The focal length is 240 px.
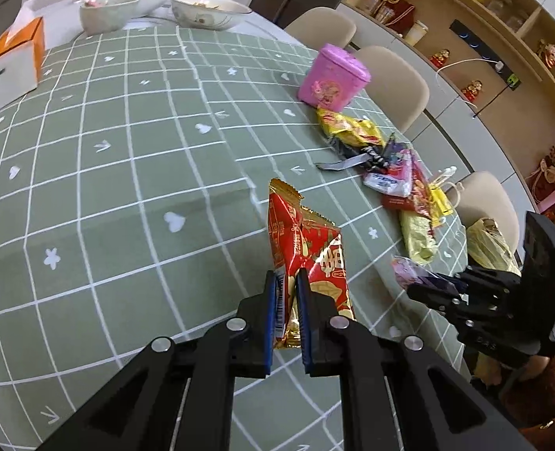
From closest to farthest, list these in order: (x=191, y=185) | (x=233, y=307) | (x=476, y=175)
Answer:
(x=233, y=307), (x=191, y=185), (x=476, y=175)

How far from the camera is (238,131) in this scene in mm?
234

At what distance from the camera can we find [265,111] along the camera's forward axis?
271 mm

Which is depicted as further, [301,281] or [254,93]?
[254,93]

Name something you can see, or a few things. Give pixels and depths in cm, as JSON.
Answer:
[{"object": "pink tin", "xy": [334, 78], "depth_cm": 27.6}, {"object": "green checked tablecloth", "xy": [130, 189], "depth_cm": 15.6}]

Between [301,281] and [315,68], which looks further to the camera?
[315,68]

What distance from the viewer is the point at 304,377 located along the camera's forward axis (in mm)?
146

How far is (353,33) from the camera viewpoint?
33.51 inches

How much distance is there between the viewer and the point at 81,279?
0.373 ft

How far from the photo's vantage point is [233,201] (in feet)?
0.628

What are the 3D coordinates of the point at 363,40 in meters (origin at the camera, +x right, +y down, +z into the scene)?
(0.435, -0.952, 0.910)

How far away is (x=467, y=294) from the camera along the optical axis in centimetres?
19.1

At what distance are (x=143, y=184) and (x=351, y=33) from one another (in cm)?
122.5

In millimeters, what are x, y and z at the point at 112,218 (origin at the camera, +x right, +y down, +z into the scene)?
(-116, -4, 141)

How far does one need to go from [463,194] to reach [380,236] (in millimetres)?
368

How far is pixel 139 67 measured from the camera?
8.68 inches

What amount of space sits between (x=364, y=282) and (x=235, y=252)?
123mm

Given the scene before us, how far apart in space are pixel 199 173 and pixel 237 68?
0.727 ft
